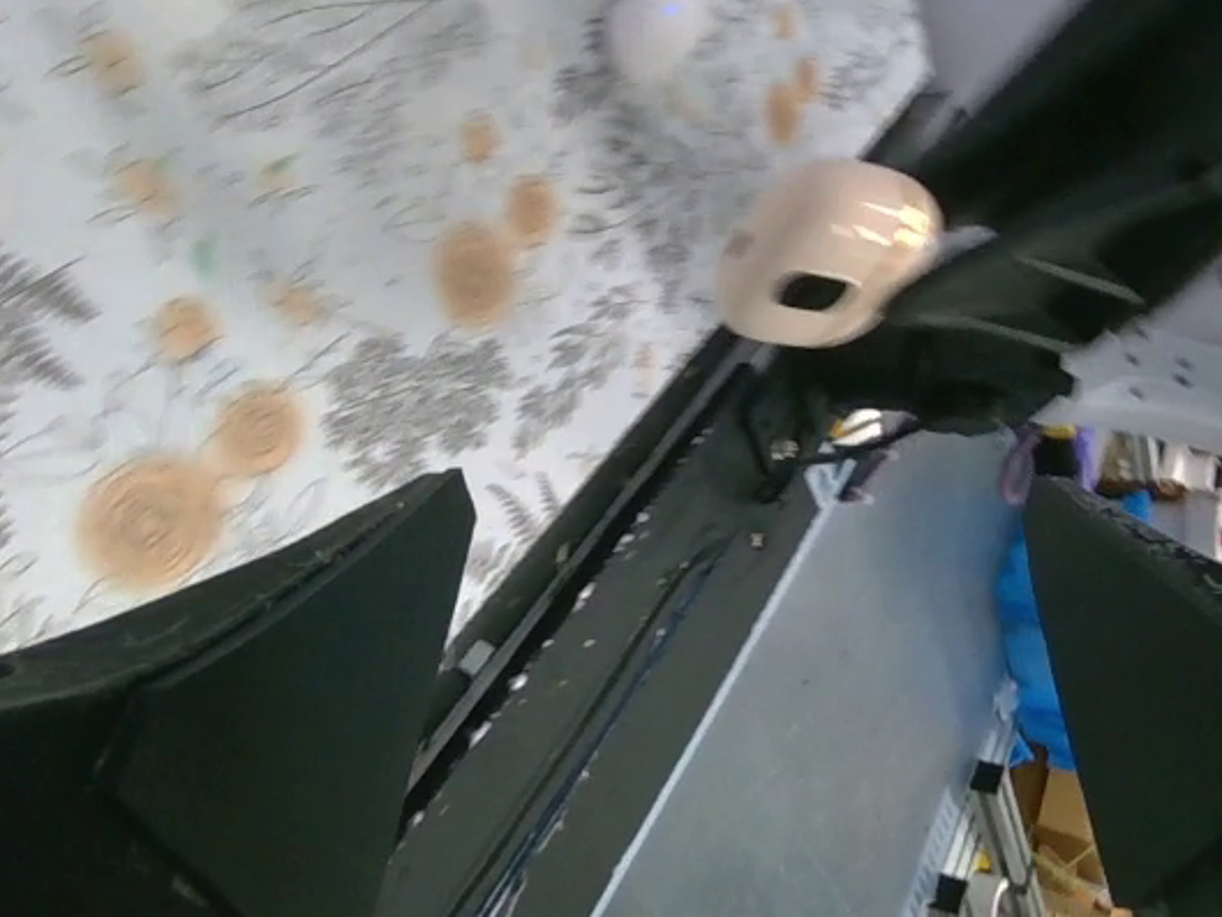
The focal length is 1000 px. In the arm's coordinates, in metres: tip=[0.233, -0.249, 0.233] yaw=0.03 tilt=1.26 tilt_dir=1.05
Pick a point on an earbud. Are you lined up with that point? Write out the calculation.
Earbud: pixel (835, 241)
Where the gripper would land, going straight down: (49, 474)
Gap right in the picture ≈ 0.067 m
Gap up in the picture ≈ 0.053 m
Picture right, in the arm's axes = (cos(yaw), sin(yaw)) = (cos(0.03), sin(0.03)) = (1.000, 0.030)
Picture up, in the arm's axes = (-sin(yaw), cos(yaw)) = (-0.030, 1.000)
Move = gap right × picture right + gap up × picture up = 0.067 × (1.000, 0.030) + 0.053 × (-0.030, 1.000) = (0.065, 0.055) m
Goal = tip + move = (0.233, -0.249) + (0.065, 0.055) = (0.298, -0.194) m
Length of the move = √(0.065² + 0.055²) = 0.085 m
Lined up (within 0.02 m)? 0.085 ≥ 0.02, so no
